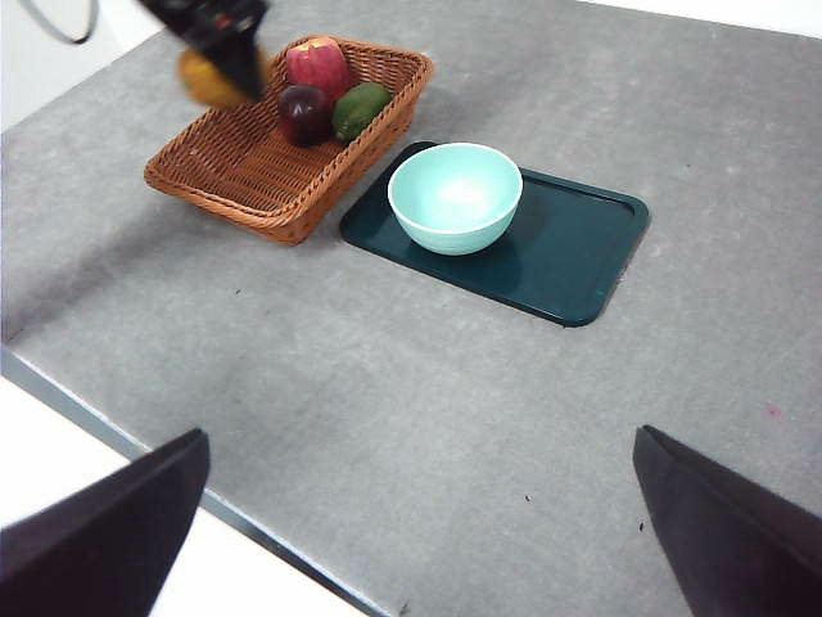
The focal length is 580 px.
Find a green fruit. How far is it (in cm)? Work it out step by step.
Pixel: (364, 102)
Edge pixels: (335, 130), (380, 85)
Size in the image = √((380 − 335)² + (130 − 85)²) = 64 px
Physical size ≈ 7.1 cm
Distance from the camera = focal length × physical size ÷ size in the image = 580 × 7.1 ÷ 64 = 64.3 cm
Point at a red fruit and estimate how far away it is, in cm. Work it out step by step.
Pixel: (315, 63)
Edge pixels: (303, 43), (333, 102)
Size in the image = √((333 − 303)² + (102 − 43)²) = 66 px
Physical size ≈ 7.2 cm
Distance from the camera = focal length × physical size ÷ size in the image = 580 × 7.2 ÷ 66 = 63.3 cm
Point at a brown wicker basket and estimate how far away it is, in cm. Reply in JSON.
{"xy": [233, 166], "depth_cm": 65.0}
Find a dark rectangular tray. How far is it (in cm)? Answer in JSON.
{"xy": [560, 257], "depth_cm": 52.6}
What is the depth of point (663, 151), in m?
0.603
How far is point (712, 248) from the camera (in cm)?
51.6
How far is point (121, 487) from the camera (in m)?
0.095
